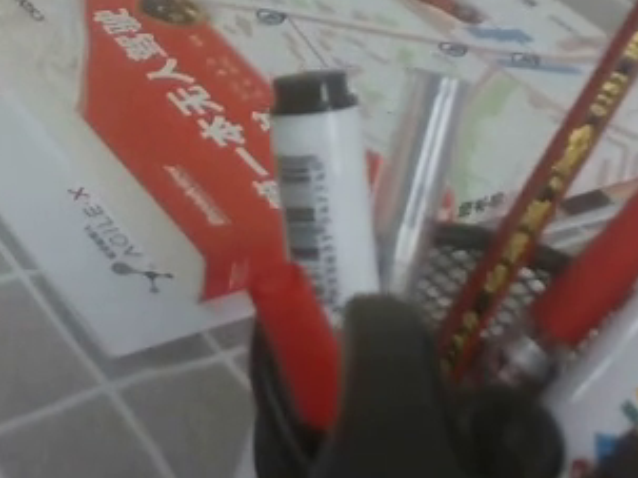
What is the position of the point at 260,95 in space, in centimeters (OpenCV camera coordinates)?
(-2.0, -4.9, 43.1)

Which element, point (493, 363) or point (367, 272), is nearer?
point (367, 272)

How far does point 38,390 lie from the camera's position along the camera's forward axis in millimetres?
325

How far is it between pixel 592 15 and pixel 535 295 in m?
0.363

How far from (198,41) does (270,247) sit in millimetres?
112

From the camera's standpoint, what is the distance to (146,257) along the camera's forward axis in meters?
0.373

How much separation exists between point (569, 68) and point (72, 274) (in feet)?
0.765

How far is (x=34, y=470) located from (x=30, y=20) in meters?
0.184

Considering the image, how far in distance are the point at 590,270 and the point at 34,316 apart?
165 millimetres

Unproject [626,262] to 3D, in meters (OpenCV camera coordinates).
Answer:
(0.054, 0.004, 0.238)

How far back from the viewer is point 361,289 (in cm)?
21.7

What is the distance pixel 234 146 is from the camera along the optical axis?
15.85 inches

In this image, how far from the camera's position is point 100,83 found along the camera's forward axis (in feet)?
1.346

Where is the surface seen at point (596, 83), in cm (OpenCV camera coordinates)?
(5.2, -3.0, 24.7)

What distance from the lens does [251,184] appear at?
0.390 metres

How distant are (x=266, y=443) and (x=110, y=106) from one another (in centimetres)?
21.9

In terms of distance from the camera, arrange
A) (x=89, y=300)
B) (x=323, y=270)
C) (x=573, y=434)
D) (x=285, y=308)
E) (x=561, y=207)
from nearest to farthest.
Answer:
(x=285, y=308) → (x=323, y=270) → (x=573, y=434) → (x=89, y=300) → (x=561, y=207)

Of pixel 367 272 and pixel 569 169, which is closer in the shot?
pixel 367 272

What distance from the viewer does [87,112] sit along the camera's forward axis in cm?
39.6

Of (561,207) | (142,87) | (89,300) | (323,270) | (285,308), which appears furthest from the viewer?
(561,207)

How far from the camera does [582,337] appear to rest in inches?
9.53

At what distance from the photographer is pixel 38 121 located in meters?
0.411
